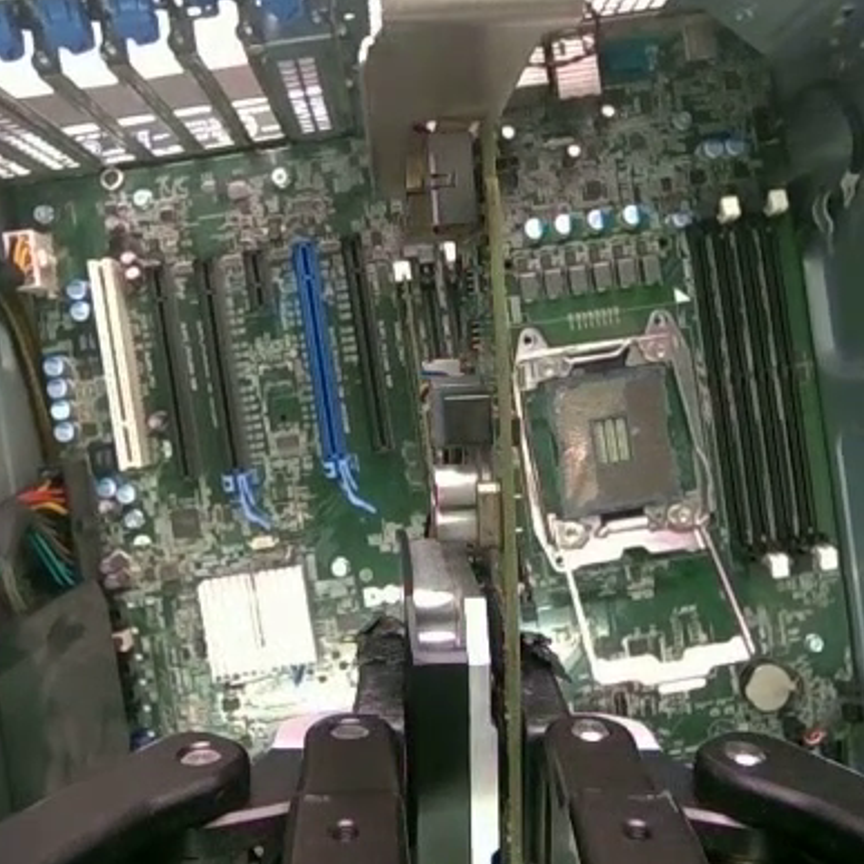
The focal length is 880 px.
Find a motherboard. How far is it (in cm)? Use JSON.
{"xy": [251, 333], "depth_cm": 36.7}
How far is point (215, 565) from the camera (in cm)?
36.8
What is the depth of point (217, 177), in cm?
36.7
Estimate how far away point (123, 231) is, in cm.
36.6
